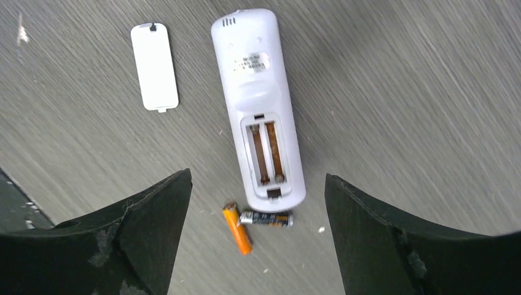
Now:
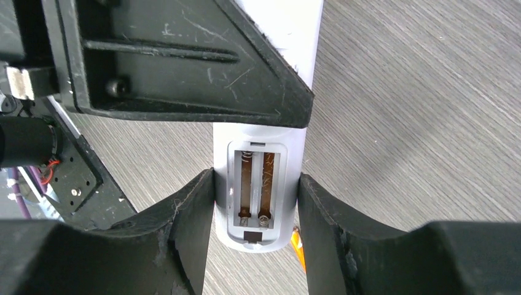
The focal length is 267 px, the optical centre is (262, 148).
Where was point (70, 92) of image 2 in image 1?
out of view
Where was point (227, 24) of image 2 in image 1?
out of view
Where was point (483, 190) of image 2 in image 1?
[426, 173]
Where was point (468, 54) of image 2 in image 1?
[446, 22]
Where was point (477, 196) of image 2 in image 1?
[419, 179]
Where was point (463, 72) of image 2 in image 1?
[436, 44]
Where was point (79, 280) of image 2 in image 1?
on the gripper
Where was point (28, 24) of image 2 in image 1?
out of view
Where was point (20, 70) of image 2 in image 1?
out of view
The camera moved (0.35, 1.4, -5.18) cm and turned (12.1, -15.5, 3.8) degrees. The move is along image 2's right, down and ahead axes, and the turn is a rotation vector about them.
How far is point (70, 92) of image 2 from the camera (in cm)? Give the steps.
In image 1: out of view, so can't triangulate
Depth by eye ≈ 8.5 cm
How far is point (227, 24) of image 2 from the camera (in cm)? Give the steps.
In image 1: out of view, so can't triangulate
Depth by eye ≈ 9.0 cm
